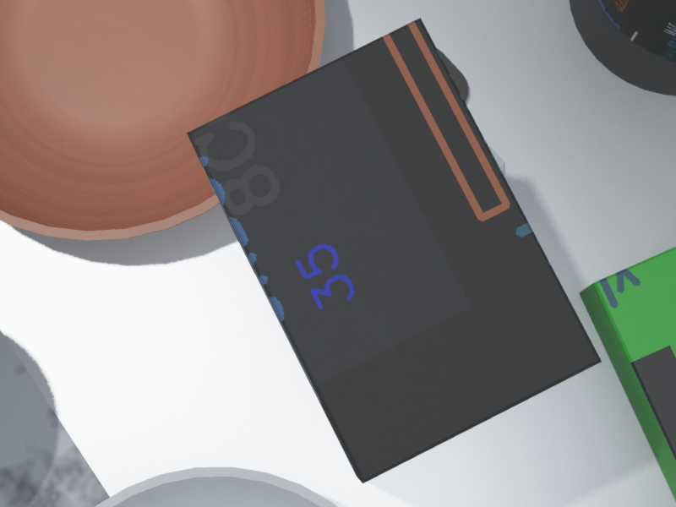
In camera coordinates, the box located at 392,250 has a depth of 36.6 cm.
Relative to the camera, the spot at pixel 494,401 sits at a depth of 36.2 cm.
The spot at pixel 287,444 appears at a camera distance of 51.9 cm.
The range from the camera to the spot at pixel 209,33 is 53.3 cm.
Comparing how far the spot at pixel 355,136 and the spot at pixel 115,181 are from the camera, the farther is the spot at pixel 115,181.
